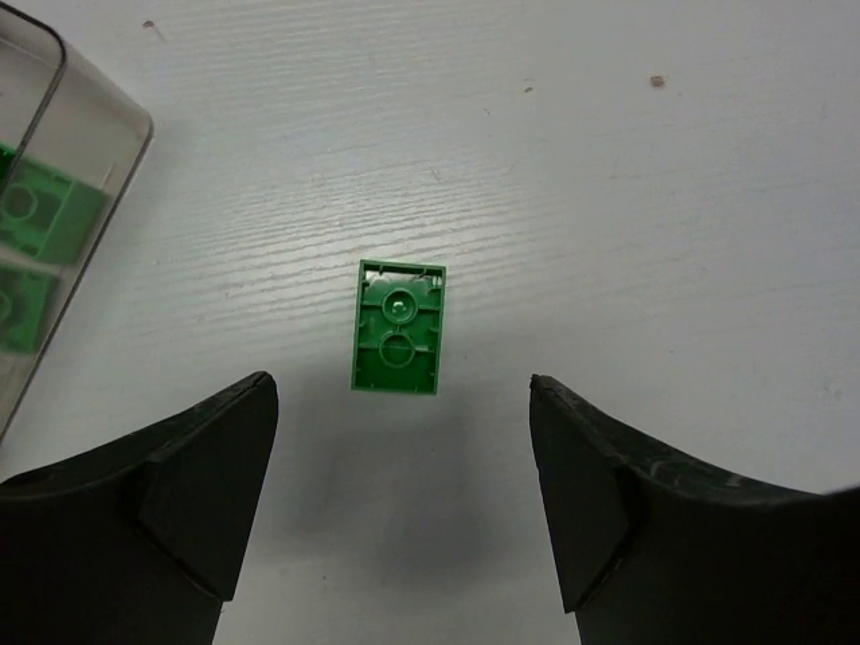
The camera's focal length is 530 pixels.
Q: If we keep only the pixel columns to the left of the dark green lego at (x=401, y=296)'s center, is the green brick at (x=24, y=289)'s center kept?
A: yes
Q: If the left half of the photo were blacked out, could you still see the green brick at (x=24, y=289)?
A: no
